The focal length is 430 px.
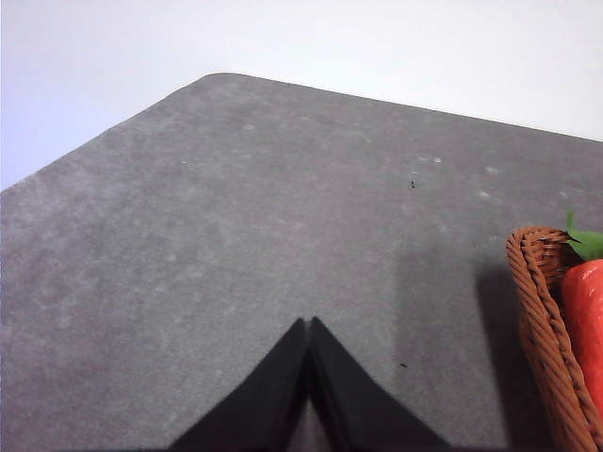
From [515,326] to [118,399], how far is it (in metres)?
0.264

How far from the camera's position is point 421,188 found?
0.475m

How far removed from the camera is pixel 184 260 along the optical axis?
0.326 meters

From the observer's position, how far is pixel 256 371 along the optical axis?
95mm

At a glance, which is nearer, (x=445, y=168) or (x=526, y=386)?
(x=526, y=386)

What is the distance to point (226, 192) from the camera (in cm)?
41.6

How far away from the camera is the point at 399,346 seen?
0.928 ft

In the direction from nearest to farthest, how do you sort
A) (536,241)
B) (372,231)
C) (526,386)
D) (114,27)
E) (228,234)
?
(526,386)
(536,241)
(228,234)
(372,231)
(114,27)

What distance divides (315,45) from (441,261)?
47.7 centimetres

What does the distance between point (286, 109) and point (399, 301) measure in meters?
0.405

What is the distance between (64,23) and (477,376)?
0.858 metres

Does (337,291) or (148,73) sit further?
(148,73)

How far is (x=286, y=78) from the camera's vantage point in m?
0.737

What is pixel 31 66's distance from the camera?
810 mm

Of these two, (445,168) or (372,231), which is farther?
(445,168)

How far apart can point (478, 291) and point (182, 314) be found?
0.224m

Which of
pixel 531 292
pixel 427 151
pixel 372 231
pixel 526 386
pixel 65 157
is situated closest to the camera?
pixel 531 292

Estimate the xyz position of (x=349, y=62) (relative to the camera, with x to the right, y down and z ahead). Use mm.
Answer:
(58, -268, 705)

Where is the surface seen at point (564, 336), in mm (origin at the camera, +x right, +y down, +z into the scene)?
(124, 55, 212)

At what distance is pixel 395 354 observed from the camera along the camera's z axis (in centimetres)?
27.7

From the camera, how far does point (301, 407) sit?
10.6 centimetres

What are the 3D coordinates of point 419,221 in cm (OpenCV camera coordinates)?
(10.4, -0.4, 41.8)

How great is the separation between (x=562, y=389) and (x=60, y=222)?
1.169 feet
